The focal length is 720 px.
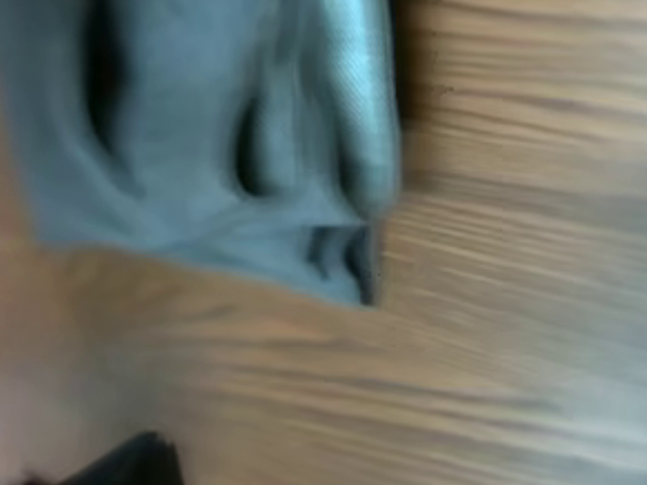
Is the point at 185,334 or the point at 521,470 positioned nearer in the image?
the point at 521,470

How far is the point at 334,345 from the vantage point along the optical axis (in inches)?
14.30

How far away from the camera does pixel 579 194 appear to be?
262 millimetres

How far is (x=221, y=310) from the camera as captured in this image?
0.411m

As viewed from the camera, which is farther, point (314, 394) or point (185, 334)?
point (185, 334)

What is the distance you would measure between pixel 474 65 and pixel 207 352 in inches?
9.34

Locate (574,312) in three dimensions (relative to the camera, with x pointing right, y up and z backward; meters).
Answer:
(0.100, -0.028, -0.276)

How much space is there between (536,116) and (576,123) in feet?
0.052

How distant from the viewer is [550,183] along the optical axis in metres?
0.268

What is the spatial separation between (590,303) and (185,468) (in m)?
0.301

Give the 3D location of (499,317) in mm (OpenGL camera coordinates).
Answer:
(74, -31, -299)

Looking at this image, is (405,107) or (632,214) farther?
(405,107)

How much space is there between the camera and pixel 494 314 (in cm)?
30.0

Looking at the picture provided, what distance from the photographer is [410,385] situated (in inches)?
13.34

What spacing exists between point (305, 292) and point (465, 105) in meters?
0.124

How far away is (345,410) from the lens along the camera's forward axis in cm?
37.0

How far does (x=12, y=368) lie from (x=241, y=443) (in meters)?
0.244

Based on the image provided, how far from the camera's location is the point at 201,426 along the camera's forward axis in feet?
1.479

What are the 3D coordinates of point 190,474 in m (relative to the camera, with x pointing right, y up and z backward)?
(-0.081, -0.145, -0.472)

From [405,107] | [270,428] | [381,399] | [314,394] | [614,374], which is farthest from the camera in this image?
[270,428]

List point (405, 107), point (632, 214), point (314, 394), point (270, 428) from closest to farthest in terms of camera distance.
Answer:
point (632, 214) → point (405, 107) → point (314, 394) → point (270, 428)

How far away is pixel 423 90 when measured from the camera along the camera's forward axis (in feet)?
0.964

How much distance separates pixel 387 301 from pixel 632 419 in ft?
0.388
